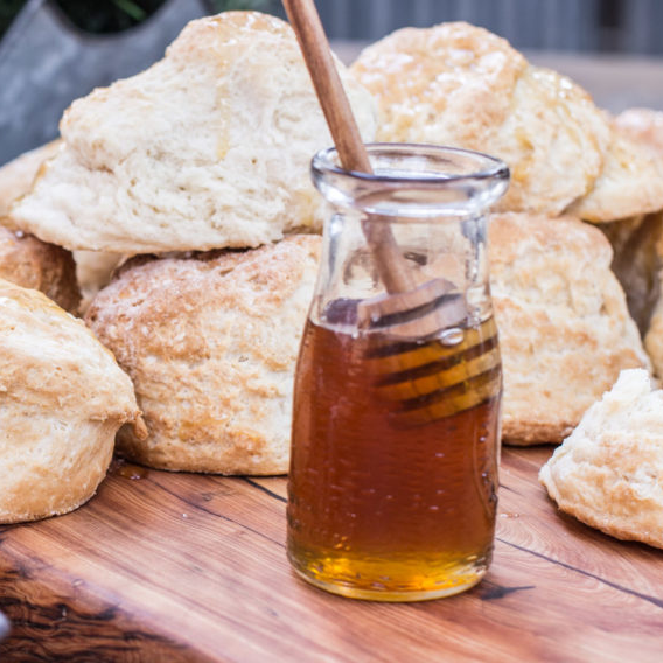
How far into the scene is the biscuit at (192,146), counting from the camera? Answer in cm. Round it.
That's 81 centimetres.
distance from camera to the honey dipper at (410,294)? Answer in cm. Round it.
Estimated at 70 centimetres.
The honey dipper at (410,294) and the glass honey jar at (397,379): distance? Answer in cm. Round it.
Around 2 centimetres.
